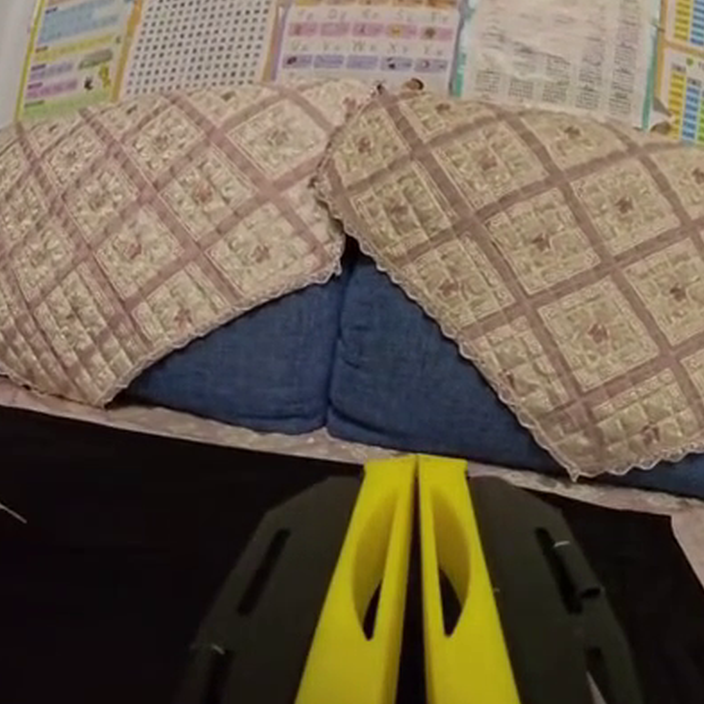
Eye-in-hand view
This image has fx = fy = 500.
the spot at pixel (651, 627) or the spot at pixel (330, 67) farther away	spot at pixel (330, 67)
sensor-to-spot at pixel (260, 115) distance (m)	0.995
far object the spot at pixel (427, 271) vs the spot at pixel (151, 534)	spot at pixel (427, 271)
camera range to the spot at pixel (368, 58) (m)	1.327
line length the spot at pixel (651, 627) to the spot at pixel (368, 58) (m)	1.471
